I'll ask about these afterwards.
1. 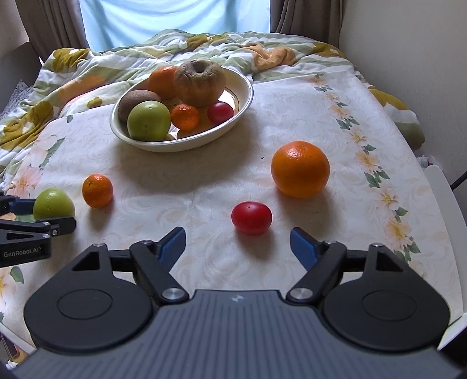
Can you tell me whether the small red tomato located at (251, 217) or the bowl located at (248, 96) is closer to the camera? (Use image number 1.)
the small red tomato
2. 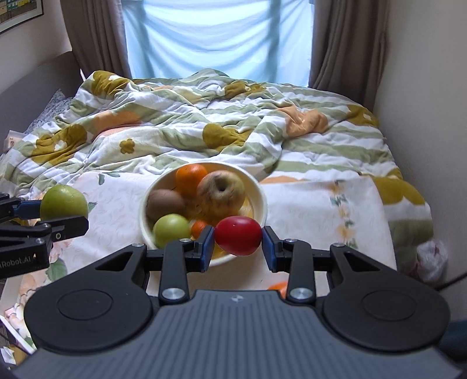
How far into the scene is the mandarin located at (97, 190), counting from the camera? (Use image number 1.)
approximately 19.0cm
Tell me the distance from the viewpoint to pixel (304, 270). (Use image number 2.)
approximately 7.0cm
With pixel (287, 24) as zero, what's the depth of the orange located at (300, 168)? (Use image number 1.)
approximately -89.2cm
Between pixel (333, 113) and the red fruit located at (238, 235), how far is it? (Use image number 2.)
approximately 93.6cm
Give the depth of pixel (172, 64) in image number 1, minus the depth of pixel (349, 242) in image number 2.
49.9cm
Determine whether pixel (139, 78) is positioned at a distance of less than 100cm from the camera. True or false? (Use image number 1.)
true
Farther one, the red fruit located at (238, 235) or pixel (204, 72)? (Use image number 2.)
pixel (204, 72)
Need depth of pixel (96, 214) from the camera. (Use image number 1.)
approximately 20.0cm
